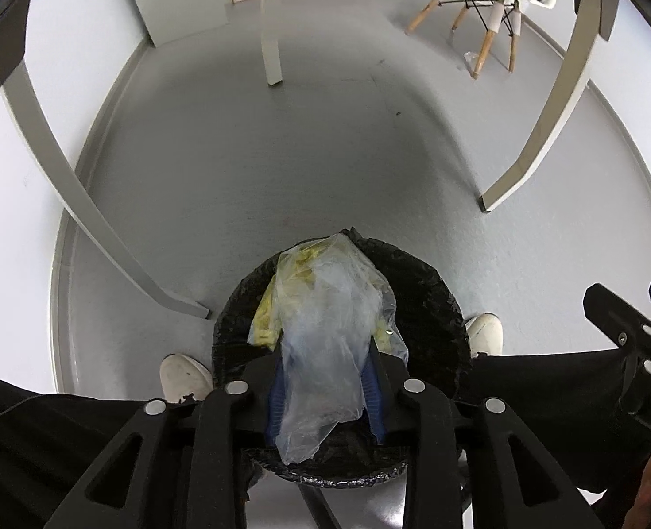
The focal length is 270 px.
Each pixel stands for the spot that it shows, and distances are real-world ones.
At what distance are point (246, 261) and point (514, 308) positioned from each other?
59.2 centimetres

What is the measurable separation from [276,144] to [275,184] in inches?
4.53

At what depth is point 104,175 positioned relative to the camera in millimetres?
583

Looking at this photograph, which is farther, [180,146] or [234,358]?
[180,146]

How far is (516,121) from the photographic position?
66.8 centimetres

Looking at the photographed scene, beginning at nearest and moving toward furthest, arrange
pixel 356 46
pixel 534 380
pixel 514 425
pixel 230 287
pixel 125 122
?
pixel 514 425 → pixel 534 380 → pixel 230 287 → pixel 125 122 → pixel 356 46

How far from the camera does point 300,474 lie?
0.201m

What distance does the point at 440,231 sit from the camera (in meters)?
0.543

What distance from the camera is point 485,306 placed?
0.502m

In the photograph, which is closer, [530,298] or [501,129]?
[530,298]

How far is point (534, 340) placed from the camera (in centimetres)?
48.2

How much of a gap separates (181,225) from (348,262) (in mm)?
541

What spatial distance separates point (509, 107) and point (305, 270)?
1.051 metres

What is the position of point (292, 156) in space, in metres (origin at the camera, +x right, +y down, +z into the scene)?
(-0.076, -0.249, 0.586)

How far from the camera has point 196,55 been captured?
0.735m

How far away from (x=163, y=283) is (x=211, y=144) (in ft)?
1.192

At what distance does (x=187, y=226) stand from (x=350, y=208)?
354 mm

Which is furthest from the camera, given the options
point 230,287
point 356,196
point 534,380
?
point 356,196

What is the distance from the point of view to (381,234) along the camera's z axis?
1.763 feet

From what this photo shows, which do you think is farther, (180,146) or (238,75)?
(238,75)

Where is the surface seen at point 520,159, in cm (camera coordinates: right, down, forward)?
(36.3, -19.9, 38.4)

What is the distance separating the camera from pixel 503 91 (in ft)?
2.345

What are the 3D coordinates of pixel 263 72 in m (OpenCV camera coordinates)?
(-0.191, -0.603, 0.682)
